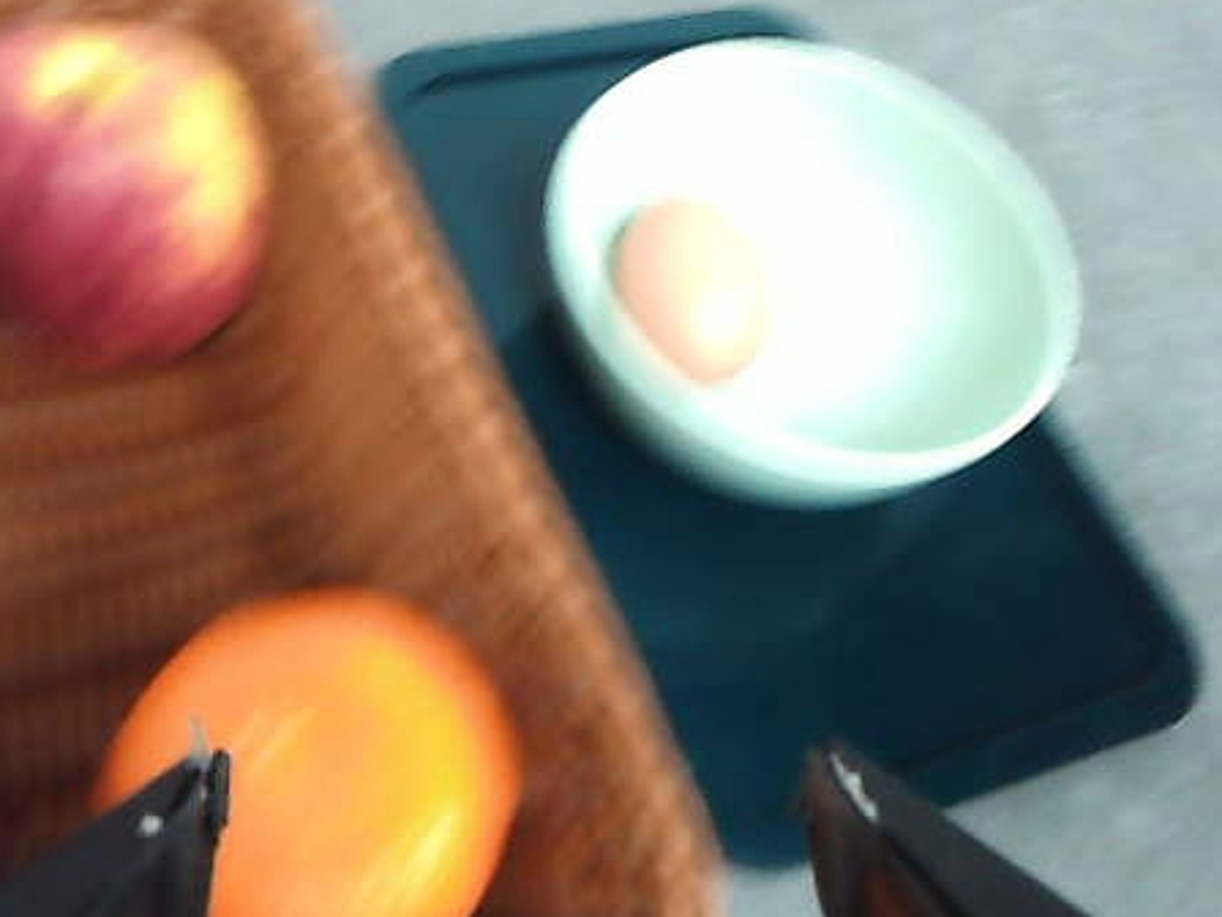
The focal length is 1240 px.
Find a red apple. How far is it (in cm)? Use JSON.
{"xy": [96, 148], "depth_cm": 26.3}
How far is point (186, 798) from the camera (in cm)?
11.3
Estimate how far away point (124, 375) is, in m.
0.318
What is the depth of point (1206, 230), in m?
0.447
